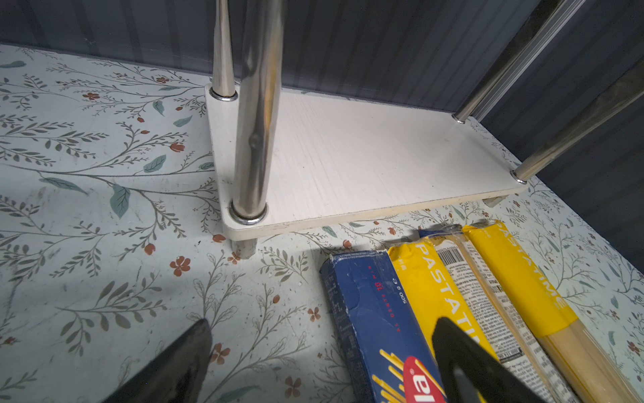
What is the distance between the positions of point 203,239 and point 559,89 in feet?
2.938

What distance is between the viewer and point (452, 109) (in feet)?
2.483

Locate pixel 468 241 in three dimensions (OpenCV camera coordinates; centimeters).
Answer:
(20.5, 5.3, 31.9)

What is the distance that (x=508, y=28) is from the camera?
23.11 inches

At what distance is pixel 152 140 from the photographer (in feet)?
0.904

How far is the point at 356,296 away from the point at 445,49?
0.636 m

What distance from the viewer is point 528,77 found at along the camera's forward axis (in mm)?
658

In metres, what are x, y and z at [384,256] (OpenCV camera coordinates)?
(0.065, 0.055, 0.240)

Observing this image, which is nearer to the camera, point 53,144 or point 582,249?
point 53,144

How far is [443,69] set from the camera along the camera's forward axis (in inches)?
24.25

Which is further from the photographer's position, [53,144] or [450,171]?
[450,171]

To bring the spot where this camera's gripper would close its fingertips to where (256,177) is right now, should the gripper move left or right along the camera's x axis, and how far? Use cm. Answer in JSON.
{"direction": "left", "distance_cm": 4.3}

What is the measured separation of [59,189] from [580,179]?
968 mm

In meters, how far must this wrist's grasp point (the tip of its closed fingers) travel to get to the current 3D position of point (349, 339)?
0.115

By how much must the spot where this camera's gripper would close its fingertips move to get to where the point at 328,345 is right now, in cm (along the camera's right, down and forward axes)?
(0.6, 7.1, 11.0)

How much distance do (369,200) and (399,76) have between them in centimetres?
48.3

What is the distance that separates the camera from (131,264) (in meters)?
0.193

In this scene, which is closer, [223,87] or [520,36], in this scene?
[223,87]

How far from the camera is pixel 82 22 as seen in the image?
0.335 meters

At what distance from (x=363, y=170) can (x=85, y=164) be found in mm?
294

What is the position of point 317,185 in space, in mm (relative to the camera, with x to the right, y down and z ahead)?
(-5, -14, 228)

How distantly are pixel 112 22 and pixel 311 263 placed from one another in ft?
1.490

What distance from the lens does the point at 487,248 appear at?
33.2 centimetres

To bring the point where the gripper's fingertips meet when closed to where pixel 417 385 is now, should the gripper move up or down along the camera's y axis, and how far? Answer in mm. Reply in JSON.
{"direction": "down", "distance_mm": 77}

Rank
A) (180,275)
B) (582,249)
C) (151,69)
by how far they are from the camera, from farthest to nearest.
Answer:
(582,249) → (151,69) → (180,275)

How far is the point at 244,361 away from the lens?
17.8 centimetres

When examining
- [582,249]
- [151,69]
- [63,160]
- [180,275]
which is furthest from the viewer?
[582,249]
